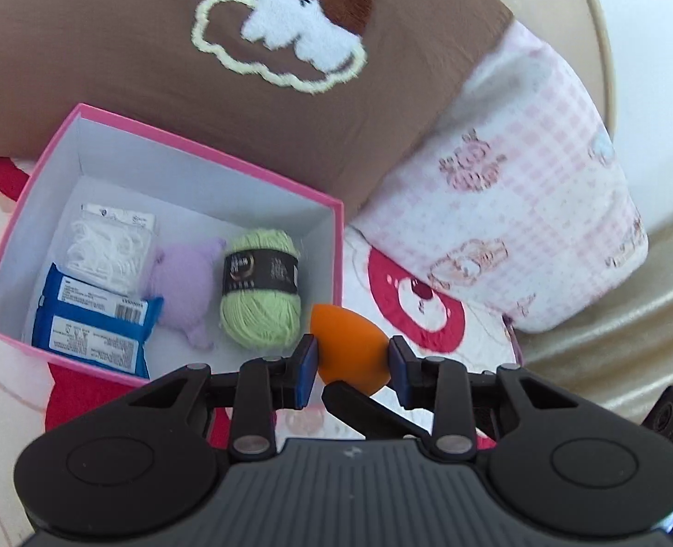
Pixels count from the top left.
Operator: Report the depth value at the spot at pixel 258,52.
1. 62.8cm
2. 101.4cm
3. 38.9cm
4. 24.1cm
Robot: 4
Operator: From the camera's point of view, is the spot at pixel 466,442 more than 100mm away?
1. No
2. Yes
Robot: 1
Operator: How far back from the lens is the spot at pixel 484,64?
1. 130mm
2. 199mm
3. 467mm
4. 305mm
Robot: 4
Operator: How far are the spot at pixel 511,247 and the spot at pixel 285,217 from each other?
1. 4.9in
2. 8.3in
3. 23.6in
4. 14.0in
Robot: 4
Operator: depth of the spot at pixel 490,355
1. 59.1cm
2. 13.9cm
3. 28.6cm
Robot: 1
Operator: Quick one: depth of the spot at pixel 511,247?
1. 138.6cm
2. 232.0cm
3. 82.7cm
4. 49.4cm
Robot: 4
